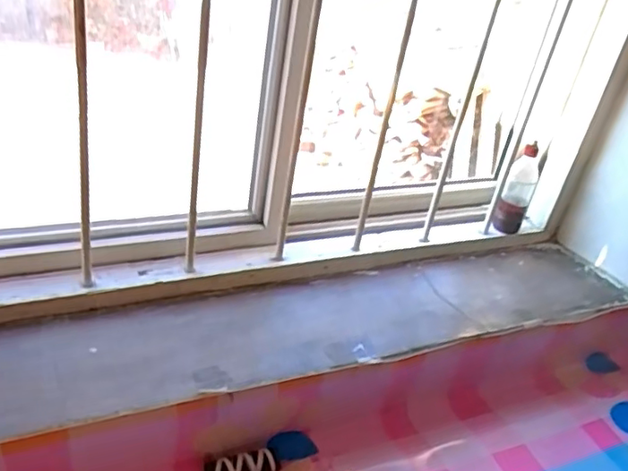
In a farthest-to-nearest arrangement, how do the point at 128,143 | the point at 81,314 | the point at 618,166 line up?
the point at 618,166 → the point at 128,143 → the point at 81,314

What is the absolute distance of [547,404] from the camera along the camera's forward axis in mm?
1087

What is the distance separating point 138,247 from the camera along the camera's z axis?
1014mm

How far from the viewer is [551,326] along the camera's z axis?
109.0cm

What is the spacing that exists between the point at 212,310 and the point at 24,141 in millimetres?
448

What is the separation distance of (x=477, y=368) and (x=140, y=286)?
23.51 inches

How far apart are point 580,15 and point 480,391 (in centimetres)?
67.6

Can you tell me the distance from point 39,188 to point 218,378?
570 mm

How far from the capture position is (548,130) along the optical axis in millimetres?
1175

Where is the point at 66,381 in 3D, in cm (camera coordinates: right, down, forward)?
(-34.0, 20.0, 82.4)

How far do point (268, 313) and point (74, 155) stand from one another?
1.534 ft

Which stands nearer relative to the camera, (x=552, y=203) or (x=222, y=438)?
(x=222, y=438)

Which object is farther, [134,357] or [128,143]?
[128,143]

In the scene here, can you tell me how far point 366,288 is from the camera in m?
1.103

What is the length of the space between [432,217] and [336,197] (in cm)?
20.1

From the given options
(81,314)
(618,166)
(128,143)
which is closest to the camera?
(81,314)

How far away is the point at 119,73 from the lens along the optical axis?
895 mm

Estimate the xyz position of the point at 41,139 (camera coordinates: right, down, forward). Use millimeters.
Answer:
(-479, -169, 1053)

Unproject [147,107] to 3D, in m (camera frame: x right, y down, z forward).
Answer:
(-0.269, -0.208, 0.968)

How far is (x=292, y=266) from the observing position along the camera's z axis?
1.088m

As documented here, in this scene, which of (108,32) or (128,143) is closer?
(108,32)

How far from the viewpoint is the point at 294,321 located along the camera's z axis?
3.306 feet

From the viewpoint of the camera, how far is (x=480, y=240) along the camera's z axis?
124.3 cm
